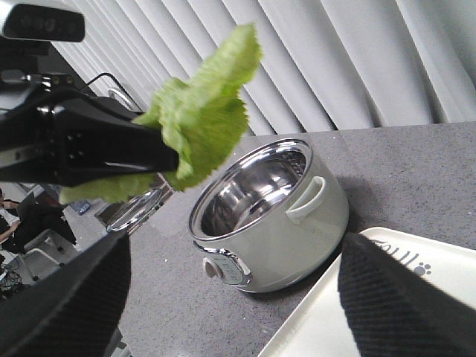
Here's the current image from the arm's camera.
[request] For the tray, give the up-or-down offset from the gripper's boresight in the wrist image. Roughly is fine.
[reply] Down by 278 mm
[request] The tray right of the gripper? (Y/N)
[reply] Y
[request] The tray: still ahead of the fingertips after they advance 600 mm in the direction they face? (Y/N)
[reply] N
